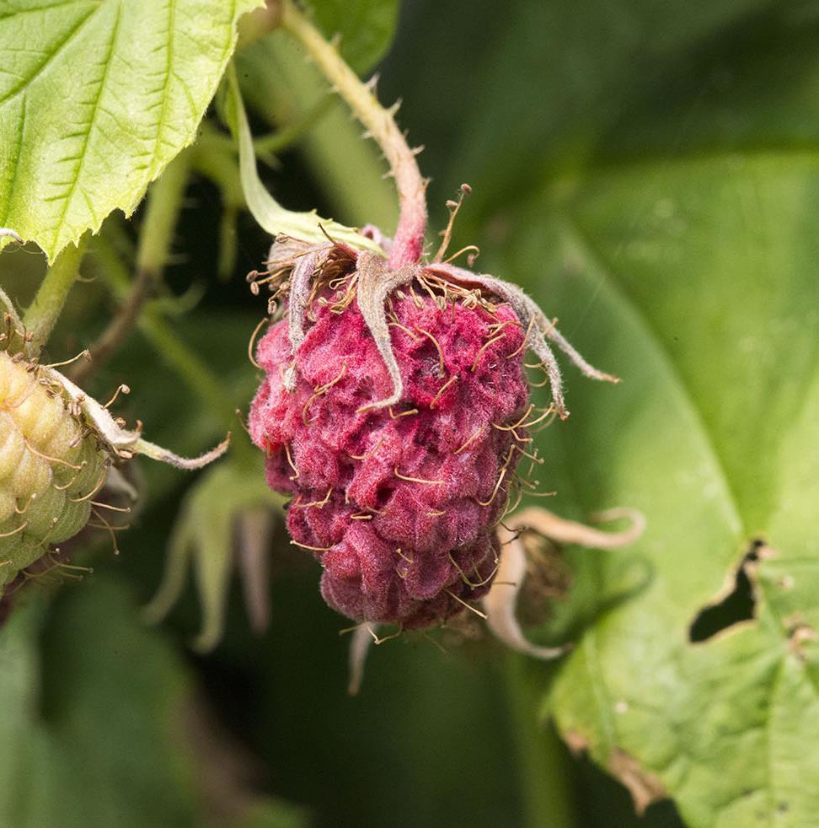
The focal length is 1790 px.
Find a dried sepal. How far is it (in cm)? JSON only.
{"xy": [518, 566], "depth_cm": 12.8}
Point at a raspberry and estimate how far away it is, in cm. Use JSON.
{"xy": [394, 454], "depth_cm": 10.4}
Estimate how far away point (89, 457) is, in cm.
10.9
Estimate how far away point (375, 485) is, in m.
0.105
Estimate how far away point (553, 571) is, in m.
0.137
